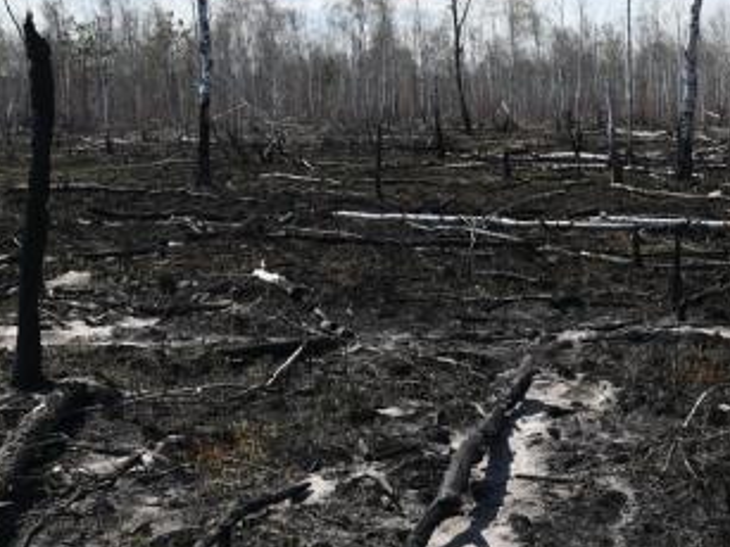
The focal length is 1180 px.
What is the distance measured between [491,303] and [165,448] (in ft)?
16.5

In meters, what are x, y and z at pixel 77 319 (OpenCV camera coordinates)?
(-2.81, 0.45, 12.01)

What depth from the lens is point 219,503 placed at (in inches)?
281

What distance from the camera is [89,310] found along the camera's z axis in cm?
1223

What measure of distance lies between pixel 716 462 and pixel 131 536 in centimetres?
353

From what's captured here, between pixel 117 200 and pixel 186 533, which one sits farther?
pixel 117 200

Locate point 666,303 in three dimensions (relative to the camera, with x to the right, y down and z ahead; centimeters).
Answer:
(314, 31, 1204)

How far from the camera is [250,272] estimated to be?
13938 mm

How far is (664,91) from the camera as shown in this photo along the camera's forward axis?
219 feet

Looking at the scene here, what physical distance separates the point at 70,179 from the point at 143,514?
19891 millimetres

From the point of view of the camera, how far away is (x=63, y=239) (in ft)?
54.6

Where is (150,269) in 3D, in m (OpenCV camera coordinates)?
(-2.51, -0.05, 14.33)

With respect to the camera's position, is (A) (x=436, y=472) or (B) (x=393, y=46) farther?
(B) (x=393, y=46)

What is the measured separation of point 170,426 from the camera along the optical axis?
8634 mm

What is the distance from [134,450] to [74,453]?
39cm

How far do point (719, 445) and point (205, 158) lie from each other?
15792mm

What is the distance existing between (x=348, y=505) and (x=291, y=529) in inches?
17.0

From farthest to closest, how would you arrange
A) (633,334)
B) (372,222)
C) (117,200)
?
(117,200) > (372,222) > (633,334)

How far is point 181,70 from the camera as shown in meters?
69.7

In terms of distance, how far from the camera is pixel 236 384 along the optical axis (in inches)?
379

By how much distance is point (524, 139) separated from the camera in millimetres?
38630

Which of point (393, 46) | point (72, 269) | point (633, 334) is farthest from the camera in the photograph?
point (393, 46)

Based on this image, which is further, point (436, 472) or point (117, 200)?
point (117, 200)
